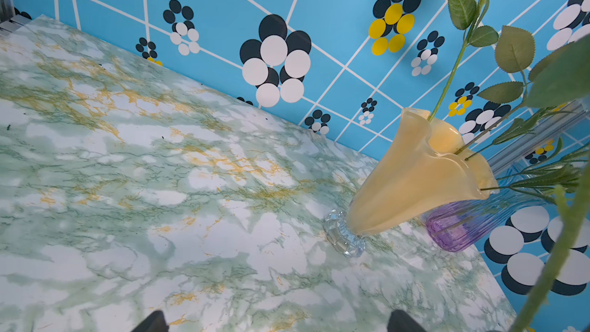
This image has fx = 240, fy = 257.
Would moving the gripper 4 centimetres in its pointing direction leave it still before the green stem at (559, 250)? no
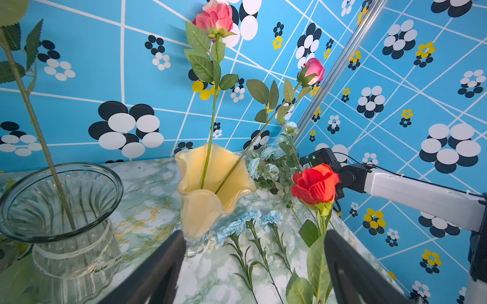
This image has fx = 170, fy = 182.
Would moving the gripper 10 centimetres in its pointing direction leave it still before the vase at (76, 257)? no
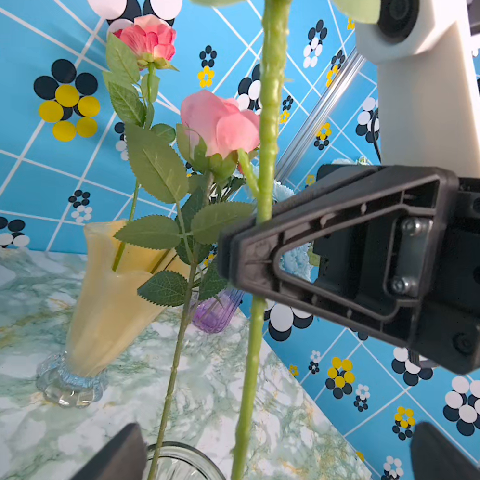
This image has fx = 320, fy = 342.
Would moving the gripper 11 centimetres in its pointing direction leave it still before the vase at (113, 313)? yes
